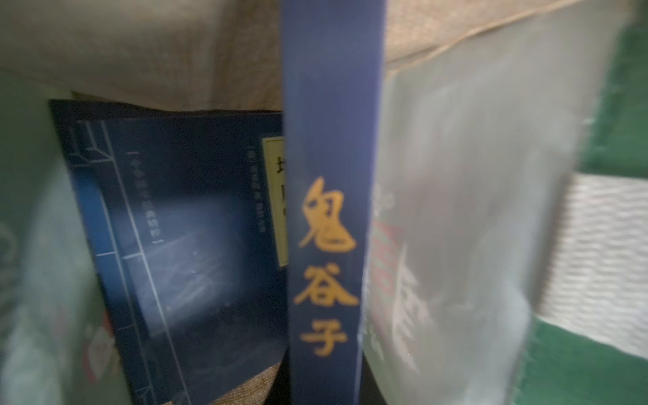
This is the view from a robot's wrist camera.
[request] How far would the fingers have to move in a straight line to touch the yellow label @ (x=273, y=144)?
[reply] The gap is 11.0 centimetres.
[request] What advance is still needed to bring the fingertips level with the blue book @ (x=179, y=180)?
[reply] 6.5 centimetres more.
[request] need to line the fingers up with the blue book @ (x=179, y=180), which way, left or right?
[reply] It's left for the blue book @ (x=179, y=180).
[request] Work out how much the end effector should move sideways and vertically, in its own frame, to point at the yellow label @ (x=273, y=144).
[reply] You'd move 3.4 centimetres left and 5.1 centimetres up.
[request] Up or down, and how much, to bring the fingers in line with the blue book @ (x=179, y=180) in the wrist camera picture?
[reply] A correction of 3.7 centimetres up.
